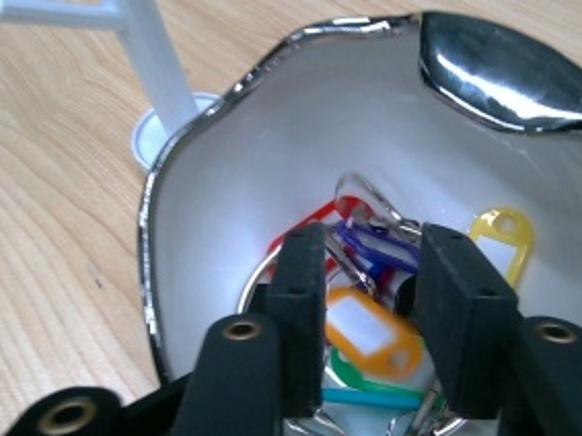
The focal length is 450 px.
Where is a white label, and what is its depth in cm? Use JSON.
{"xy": [369, 336], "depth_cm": 14.5}
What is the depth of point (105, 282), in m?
0.207
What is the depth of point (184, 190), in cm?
13.1
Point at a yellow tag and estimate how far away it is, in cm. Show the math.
Position in the image: (502, 241)
Edge pixels: (486, 212), (527, 261)
Span in the image = √((527 - 486)² + (261 - 212)²) = 64 px
Actual span ≈ 2.1 cm
Distance = focal length · actual span / span in the image = 450 · 2.1 / 64 = 14.8 cm
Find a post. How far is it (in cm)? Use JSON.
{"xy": [155, 54], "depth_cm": 18.3}
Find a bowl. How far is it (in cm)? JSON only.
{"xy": [212, 206], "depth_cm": 14.3}
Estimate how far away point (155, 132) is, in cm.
23.4
